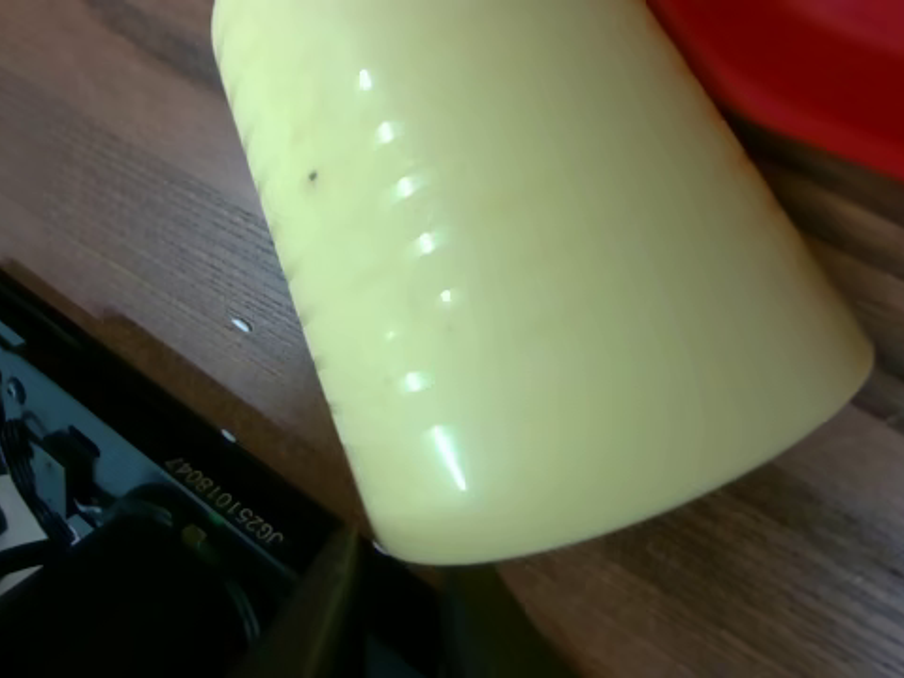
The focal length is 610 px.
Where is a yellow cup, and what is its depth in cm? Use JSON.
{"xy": [586, 341], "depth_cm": 7.5}
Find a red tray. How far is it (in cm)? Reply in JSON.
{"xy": [871, 76], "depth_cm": 8.8}
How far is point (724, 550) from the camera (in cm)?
13.4
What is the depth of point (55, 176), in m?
0.20
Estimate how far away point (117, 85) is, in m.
0.17
